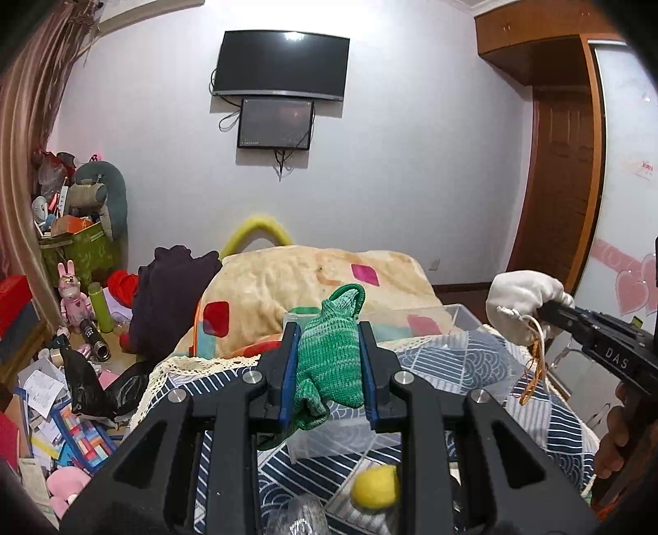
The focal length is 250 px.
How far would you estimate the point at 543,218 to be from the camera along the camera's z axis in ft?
4.85

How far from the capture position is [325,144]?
132.6cm

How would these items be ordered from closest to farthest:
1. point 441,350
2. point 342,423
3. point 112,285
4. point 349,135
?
point 342,423 < point 441,350 < point 112,285 < point 349,135

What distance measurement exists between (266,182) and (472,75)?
1722 millimetres

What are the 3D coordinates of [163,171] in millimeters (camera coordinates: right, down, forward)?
(-968, -553, 1164)

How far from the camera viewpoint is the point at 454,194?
1623 millimetres

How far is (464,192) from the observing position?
1.64m

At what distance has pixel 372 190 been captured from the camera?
1499 millimetres

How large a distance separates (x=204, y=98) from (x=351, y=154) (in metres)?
0.93

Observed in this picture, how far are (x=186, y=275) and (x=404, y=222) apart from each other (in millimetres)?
1388

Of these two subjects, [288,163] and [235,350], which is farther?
[288,163]

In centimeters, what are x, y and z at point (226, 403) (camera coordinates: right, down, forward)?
(-3.1, 4.1, 6.4)

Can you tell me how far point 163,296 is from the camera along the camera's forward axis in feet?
1.83

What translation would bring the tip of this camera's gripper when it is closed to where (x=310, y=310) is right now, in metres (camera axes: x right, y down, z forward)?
(-0.046, 0.071, 0.468)

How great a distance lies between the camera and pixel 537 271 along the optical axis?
5.098 ft

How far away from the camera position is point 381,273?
80.4 cm

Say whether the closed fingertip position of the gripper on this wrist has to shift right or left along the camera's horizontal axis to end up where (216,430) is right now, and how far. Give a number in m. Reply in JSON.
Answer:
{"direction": "left", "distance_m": 0.030}

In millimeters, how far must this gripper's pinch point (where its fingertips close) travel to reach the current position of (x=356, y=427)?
100

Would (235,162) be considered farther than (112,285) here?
Yes

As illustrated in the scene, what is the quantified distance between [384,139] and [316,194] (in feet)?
1.77

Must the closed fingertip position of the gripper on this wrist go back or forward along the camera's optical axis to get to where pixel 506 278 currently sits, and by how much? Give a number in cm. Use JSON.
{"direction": "forward", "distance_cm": 2.9}

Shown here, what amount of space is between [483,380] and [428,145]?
1.57 meters

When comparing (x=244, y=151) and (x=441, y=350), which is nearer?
(x=441, y=350)

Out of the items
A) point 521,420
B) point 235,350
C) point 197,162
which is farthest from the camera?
point 197,162

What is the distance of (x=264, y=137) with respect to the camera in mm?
1178

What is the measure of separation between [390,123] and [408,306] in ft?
3.92

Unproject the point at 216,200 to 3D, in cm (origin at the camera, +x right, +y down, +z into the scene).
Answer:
(-65.0, -38.2, 132.0)
